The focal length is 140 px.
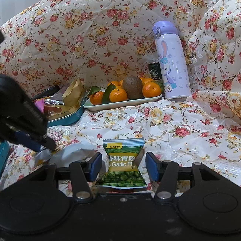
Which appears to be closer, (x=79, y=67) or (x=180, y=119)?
(x=180, y=119)

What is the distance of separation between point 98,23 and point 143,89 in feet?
0.720

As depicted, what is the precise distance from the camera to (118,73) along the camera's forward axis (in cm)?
41.1

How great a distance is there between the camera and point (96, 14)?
0.285m

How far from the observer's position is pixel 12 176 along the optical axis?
177mm

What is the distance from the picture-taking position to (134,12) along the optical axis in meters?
0.279

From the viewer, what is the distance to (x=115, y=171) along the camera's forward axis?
4.71 inches

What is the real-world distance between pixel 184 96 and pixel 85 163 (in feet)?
0.845

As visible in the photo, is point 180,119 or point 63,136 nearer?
point 180,119

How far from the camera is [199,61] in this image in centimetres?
27.1

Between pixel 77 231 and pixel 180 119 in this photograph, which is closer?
pixel 77 231

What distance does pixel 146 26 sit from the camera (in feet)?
0.990

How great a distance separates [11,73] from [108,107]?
391 millimetres

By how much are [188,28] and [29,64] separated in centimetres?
48.6

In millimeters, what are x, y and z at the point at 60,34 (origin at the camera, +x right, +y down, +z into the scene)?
(-172, -247, 312)

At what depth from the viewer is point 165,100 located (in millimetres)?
295

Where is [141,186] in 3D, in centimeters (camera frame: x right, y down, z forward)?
(1.8, 5.6, 10.7)

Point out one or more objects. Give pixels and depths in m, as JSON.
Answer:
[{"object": "silver packet", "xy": [42, 156], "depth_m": 0.181}, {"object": "green garlic pea packet", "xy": [123, 163], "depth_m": 0.124}]
